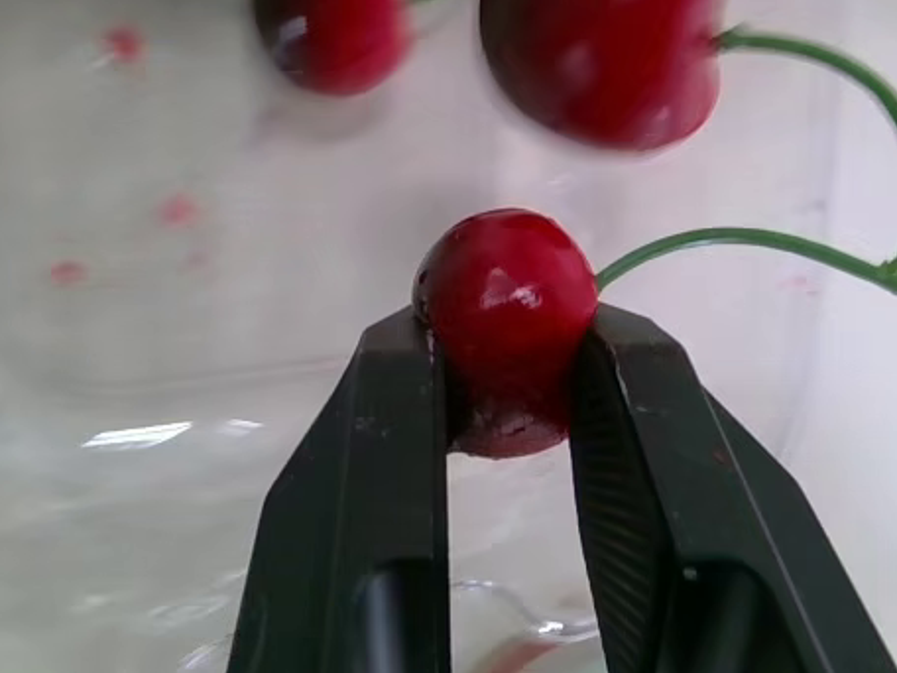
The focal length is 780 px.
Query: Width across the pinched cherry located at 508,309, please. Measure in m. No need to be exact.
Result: Maybe 0.02 meters.
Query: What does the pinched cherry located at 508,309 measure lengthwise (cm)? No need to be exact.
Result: Somewhere around 3 centimeters.
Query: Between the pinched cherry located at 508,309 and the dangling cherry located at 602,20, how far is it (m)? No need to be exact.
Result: Roughly 0.03 meters in a straight line.
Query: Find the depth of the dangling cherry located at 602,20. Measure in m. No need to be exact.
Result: Roughly 0.09 meters.
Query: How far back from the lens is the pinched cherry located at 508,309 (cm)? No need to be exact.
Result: Depth: 8 centimeters.
